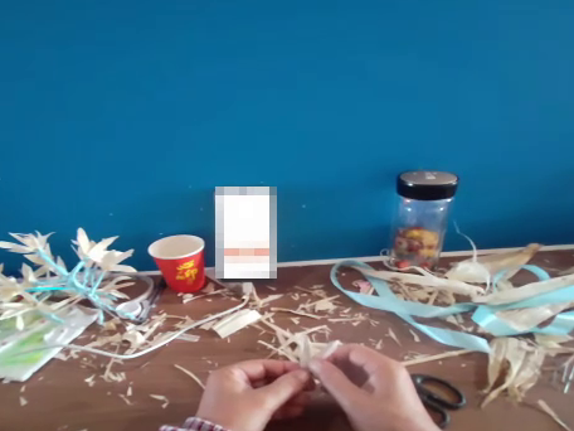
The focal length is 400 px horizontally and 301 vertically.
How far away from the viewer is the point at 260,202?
515 millimetres

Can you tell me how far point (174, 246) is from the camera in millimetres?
525

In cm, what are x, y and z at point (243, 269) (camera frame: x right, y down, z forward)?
(-5.8, 9.4, 50.5)

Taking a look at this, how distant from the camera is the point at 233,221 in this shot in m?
0.505

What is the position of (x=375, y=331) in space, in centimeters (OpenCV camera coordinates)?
(10.2, 18.0, 45.5)

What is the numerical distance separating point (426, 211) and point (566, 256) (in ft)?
0.905

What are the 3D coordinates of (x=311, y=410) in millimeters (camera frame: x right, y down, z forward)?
(21, 239, 349)

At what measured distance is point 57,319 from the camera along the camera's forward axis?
44.2 cm

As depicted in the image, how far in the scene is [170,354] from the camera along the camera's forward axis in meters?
0.419

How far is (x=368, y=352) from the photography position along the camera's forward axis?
0.333 m

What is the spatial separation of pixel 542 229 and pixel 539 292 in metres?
0.229

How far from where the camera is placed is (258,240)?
0.512 metres

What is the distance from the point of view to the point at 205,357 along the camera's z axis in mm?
414

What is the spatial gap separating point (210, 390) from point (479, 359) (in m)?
0.283

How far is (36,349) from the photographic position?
418mm
